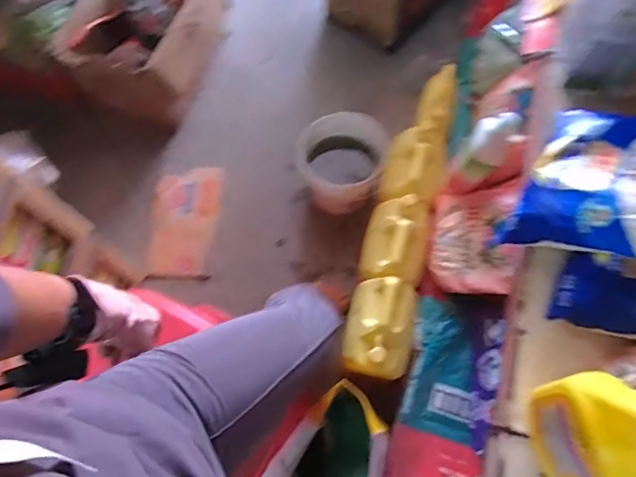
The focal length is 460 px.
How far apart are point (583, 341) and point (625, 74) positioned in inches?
15.07

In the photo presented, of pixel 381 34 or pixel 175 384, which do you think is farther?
pixel 381 34

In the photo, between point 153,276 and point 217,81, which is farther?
point 217,81

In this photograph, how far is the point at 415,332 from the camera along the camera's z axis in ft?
3.150

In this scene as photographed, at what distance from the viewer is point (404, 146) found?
1084mm

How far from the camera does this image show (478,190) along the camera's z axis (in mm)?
1041

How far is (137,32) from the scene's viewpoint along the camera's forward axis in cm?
134.1

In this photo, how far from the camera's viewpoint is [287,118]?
140.1 centimetres

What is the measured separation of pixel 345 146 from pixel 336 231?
9.91 inches

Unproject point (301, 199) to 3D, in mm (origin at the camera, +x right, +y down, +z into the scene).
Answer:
(-46, -108, 1262)

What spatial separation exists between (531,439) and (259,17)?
57.60 inches

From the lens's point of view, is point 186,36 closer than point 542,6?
No

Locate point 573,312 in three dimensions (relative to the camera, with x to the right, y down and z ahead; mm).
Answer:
(324, 94, 580)

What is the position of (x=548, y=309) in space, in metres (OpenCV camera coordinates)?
(0.301, 0.093, 0.597)

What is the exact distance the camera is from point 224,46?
4.832 ft

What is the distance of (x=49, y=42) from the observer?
120.8 centimetres

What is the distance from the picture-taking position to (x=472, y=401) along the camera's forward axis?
901mm

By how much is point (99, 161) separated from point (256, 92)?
0.535 m

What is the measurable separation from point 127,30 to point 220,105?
1.092 ft

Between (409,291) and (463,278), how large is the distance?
0.116 metres

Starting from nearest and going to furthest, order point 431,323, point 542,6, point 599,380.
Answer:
point 599,380
point 542,6
point 431,323

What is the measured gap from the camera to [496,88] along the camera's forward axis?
40.89 inches

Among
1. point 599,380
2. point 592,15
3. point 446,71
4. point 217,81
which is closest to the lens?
point 599,380
